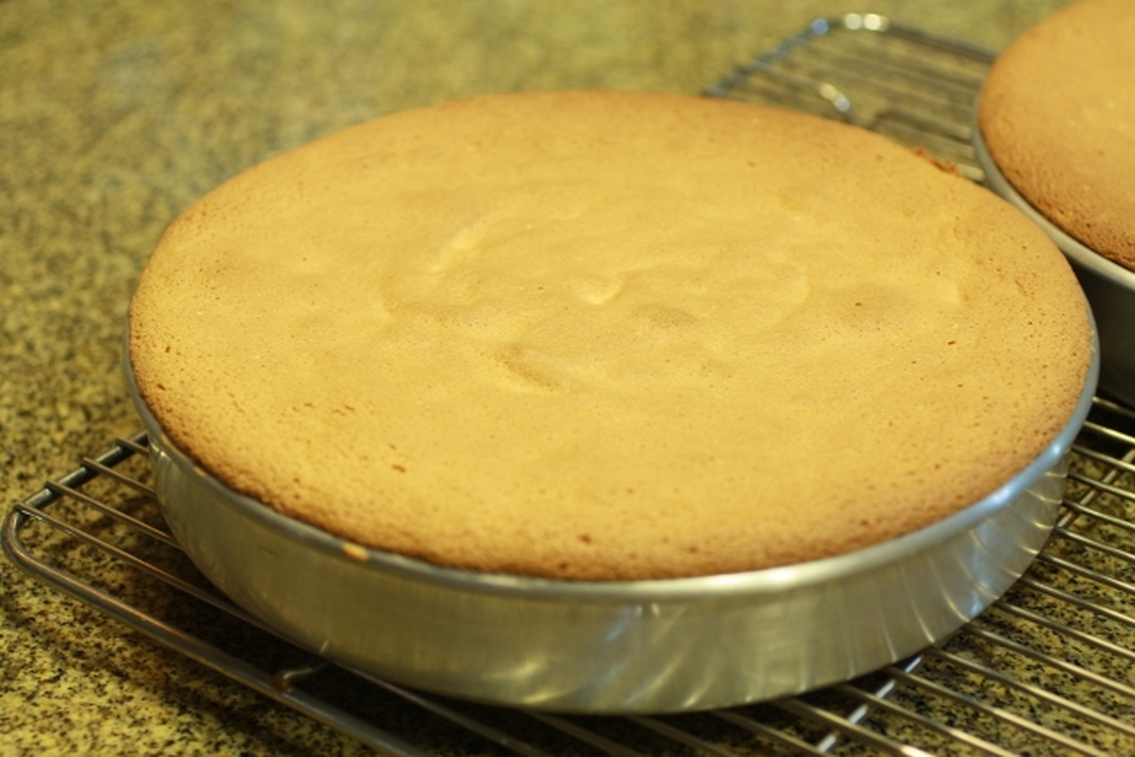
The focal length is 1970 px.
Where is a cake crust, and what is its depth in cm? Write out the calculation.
Location: (605, 334)
Opposite edges: (130, 327), (1088, 341)
Apparent size = √((1088 − 130)² + (341 − 327)²) = 958 px
True size ≈ 24.4 cm
Distance from the camera = focal length × true size ÷ apparent size = 1970 × 24.4 ÷ 958 = 50.2 cm
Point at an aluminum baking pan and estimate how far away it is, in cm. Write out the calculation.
Location: (609, 619)
Opposite edges: (190, 555), (992, 598)
Apparent size = √((992 − 190)² + (598 − 555)²) = 803 px
True size ≈ 17.9 cm
Distance from the camera = focal length × true size ÷ apparent size = 1970 × 17.9 ÷ 803 = 43.9 cm
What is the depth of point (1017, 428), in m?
0.47
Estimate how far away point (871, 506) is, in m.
0.44
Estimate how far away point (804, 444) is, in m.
0.46
